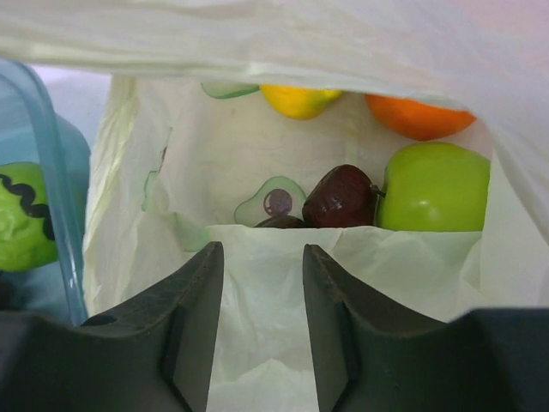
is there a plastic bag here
Yes
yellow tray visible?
No
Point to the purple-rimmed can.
I don't see any purple-rimmed can in this image.
